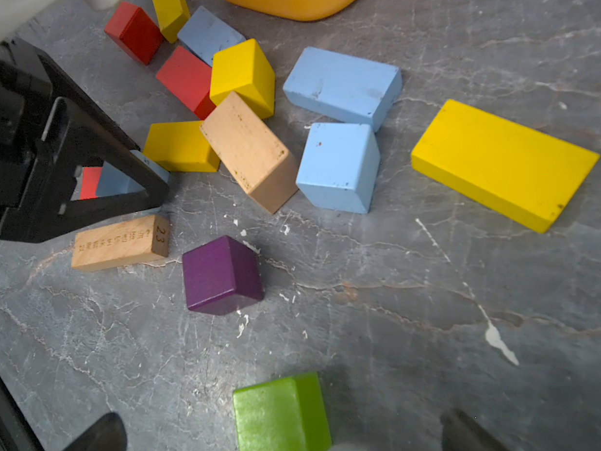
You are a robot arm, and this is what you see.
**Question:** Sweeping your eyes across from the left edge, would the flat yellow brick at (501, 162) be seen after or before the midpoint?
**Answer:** after

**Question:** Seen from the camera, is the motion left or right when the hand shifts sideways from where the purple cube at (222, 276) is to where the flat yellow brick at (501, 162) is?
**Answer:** right

